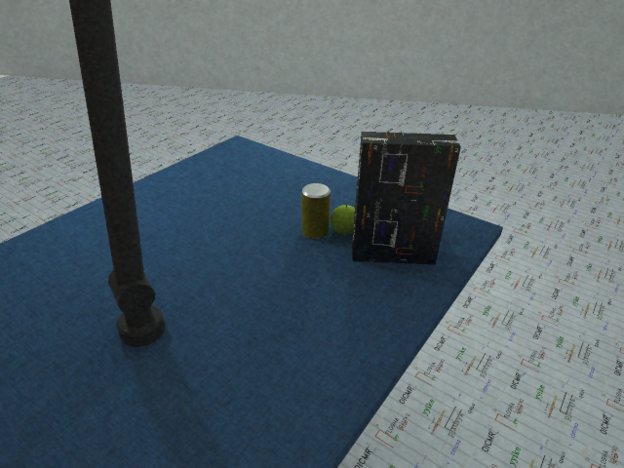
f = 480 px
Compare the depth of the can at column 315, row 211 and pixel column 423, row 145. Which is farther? can at column 315, row 211
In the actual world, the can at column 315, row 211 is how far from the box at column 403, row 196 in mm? 217
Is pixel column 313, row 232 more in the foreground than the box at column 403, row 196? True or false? False.
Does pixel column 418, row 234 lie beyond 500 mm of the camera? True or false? True.
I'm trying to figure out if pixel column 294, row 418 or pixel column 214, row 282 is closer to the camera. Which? pixel column 294, row 418
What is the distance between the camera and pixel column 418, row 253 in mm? 1061
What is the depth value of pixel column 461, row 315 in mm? 2013
